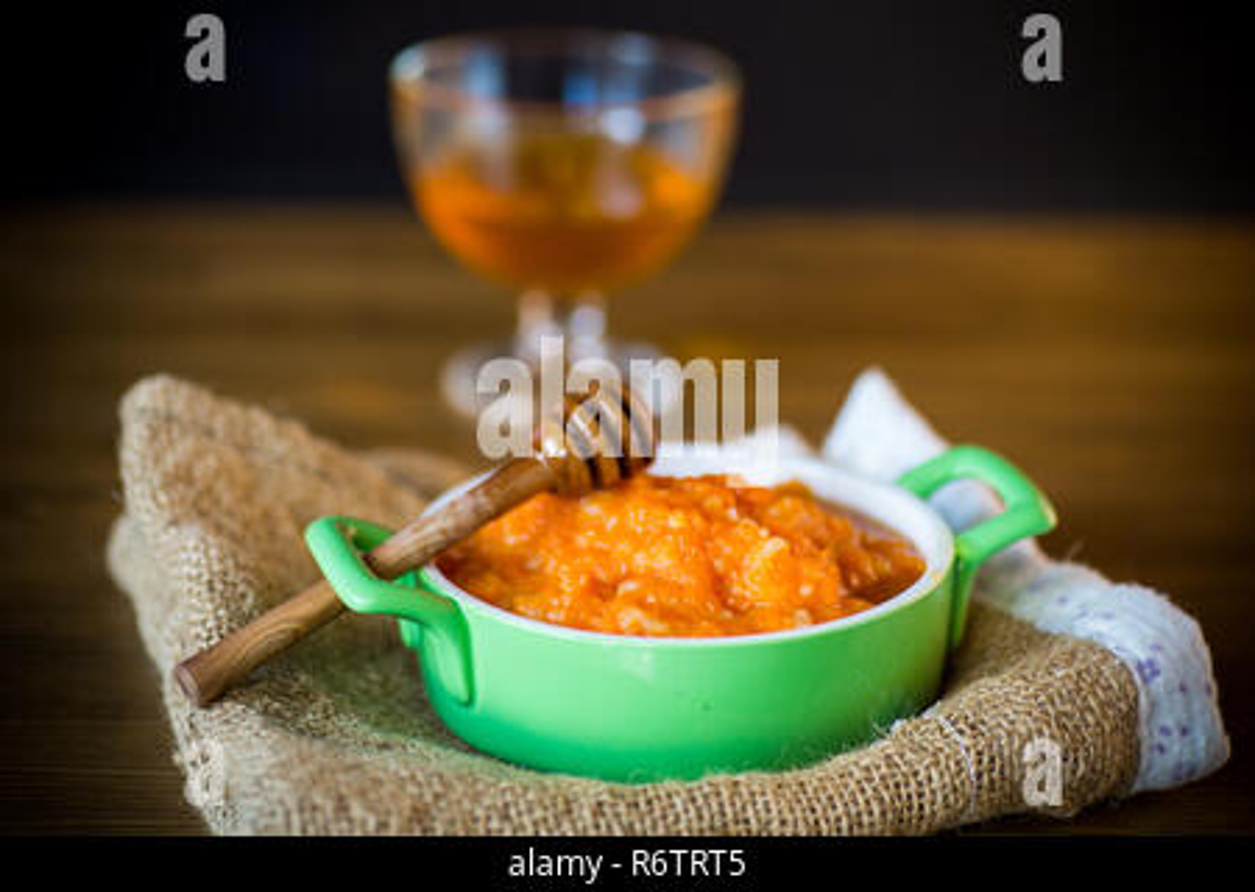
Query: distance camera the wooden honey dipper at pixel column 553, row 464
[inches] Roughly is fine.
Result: 27 inches
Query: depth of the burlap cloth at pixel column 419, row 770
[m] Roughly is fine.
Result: 0.62 metres
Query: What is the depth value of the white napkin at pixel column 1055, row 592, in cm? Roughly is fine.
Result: 71 centimetres
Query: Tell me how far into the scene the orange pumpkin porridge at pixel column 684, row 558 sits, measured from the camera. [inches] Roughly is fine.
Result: 26 inches
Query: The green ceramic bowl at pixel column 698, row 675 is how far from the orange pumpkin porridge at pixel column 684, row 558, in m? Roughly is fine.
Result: 0.04 metres
